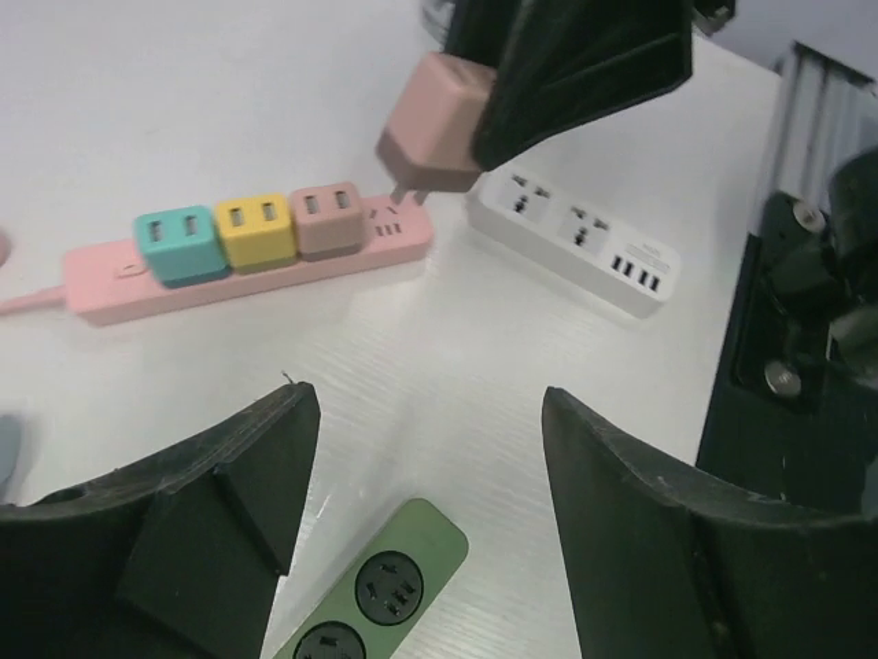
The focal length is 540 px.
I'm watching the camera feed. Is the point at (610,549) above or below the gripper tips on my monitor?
The point at (610,549) appears below the gripper tips in the picture.
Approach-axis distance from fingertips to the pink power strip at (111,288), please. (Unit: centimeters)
Close to 13.7 centimeters.
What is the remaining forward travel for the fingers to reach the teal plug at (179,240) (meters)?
Close to 0.137 meters.
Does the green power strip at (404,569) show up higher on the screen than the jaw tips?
No.
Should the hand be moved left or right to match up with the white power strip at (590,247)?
Right for the white power strip at (590,247).
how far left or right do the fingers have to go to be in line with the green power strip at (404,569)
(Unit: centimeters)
1.8 centimeters left.
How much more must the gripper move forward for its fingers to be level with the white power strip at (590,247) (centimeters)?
It's 21.2 centimeters.
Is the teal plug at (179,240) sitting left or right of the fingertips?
left
